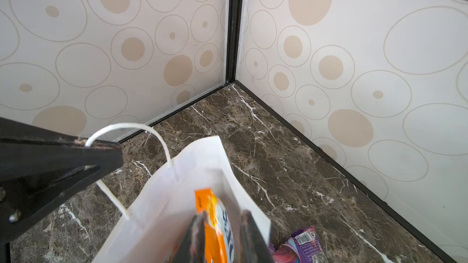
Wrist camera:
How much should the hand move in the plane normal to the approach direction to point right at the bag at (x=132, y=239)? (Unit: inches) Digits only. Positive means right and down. (-3.6, 4.1)
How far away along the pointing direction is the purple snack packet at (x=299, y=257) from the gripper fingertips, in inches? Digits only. 5.4
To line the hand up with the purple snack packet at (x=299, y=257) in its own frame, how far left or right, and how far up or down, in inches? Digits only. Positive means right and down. (6.0, 11.7)
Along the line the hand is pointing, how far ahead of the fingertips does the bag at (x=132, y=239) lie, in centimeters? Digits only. 5.5
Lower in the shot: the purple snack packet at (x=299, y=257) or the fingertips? the purple snack packet at (x=299, y=257)
